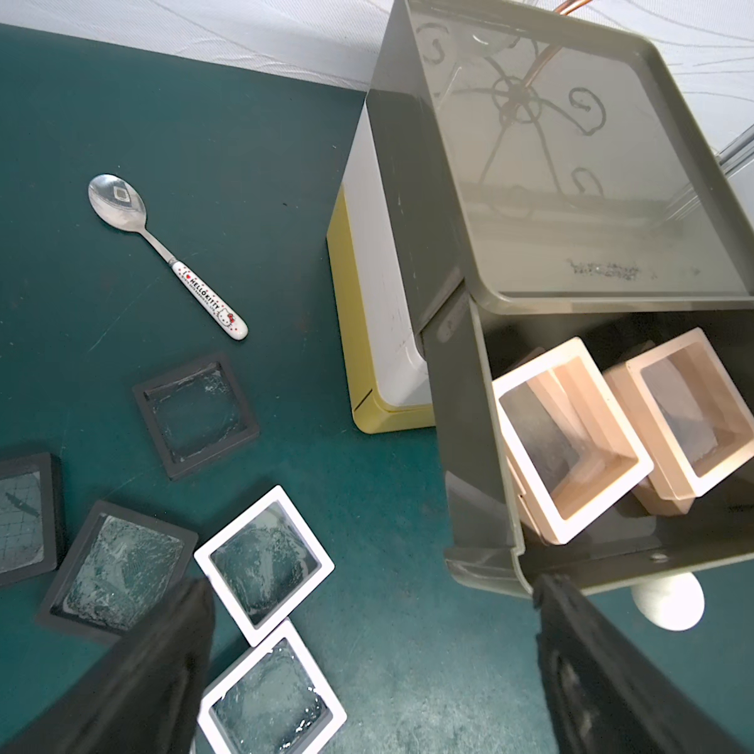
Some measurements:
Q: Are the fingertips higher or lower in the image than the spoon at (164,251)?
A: The fingertips are lower in the image.
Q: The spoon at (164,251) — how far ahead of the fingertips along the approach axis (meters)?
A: The forward distance from the fingertips along the tool axis to the spoon at (164,251) is 0.295m.
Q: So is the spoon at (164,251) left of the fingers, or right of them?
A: Horizontally, the spoon at (164,251) is offset from the gripper to the left.
